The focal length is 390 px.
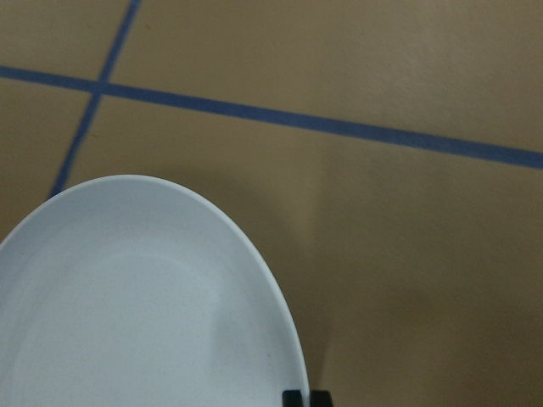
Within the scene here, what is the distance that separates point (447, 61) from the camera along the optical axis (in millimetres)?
252

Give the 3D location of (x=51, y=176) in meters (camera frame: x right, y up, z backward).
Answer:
(-0.158, 0.018, -0.281)

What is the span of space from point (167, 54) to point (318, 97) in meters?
0.121

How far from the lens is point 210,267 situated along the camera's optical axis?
0.682 feet

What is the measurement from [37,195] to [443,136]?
0.276 metres

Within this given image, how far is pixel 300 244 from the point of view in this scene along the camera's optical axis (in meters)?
0.234

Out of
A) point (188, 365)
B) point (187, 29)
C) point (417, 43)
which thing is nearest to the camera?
point (188, 365)

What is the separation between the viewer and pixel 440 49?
255 millimetres

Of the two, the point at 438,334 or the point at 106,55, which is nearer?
the point at 438,334

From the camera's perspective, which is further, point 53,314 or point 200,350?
point 53,314

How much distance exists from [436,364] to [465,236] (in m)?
0.071

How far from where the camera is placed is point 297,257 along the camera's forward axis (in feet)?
0.762

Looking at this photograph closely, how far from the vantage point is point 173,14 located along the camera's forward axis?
302 millimetres

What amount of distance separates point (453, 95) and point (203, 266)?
0.605 feet

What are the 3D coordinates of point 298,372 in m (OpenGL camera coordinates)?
(0.011, -0.073, -0.168)

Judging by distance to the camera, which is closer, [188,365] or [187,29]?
[188,365]

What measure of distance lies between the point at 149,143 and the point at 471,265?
21.7cm

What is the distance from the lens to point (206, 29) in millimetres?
293

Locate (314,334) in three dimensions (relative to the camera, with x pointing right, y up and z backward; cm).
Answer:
(2.3, -7.3, -21.7)

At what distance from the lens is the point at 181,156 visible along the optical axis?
266 mm

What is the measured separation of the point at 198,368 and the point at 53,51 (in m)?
0.272

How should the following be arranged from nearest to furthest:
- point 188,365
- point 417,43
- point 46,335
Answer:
1. point 188,365
2. point 46,335
3. point 417,43

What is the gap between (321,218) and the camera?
237 mm
